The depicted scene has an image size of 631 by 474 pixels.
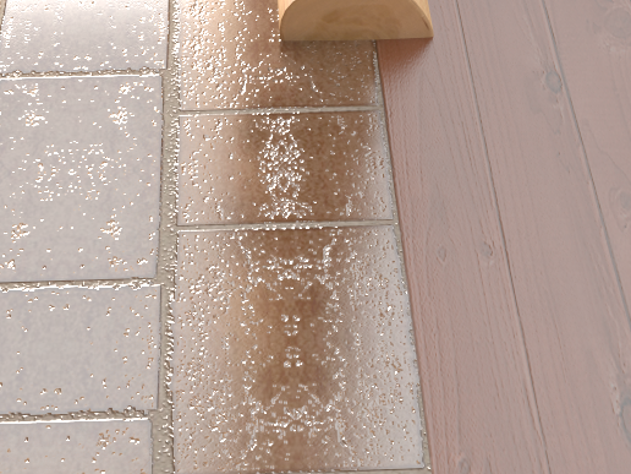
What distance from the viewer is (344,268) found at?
1.98m

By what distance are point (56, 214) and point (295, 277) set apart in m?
0.47

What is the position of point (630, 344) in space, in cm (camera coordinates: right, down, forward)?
(54, 19, 189)

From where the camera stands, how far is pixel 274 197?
208cm

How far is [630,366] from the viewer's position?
1864 mm

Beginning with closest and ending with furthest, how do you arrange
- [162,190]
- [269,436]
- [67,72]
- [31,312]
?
[269,436]
[31,312]
[162,190]
[67,72]

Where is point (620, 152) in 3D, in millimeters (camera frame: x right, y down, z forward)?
(599, -164, 2179)

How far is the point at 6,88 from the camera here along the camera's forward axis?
225cm

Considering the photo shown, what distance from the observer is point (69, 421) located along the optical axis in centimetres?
176

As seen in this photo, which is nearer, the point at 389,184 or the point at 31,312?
the point at 31,312

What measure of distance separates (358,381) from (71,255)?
22.9 inches

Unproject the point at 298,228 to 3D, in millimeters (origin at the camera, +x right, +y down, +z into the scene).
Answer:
(-31, -15, 2033)

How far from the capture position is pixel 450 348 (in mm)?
1875

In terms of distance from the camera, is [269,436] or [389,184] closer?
[269,436]

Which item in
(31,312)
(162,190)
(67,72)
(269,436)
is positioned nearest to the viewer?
(269,436)

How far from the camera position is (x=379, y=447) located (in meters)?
1.75

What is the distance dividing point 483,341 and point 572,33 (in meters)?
0.84

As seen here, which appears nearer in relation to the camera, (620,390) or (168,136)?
(620,390)

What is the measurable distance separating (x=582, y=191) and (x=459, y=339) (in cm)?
43

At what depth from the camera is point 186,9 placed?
2413mm

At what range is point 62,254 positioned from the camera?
6.49 feet

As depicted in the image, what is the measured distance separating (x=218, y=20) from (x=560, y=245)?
90 cm

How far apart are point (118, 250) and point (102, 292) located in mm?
97
